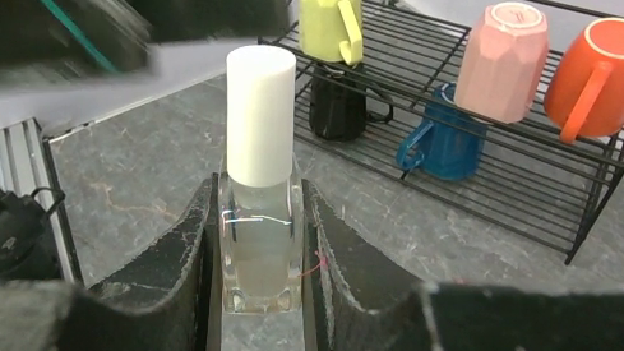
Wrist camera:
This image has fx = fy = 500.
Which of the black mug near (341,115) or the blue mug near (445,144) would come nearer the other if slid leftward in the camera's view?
The blue mug

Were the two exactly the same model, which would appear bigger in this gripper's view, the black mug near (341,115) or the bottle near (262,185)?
The bottle

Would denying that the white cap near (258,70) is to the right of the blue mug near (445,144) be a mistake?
No

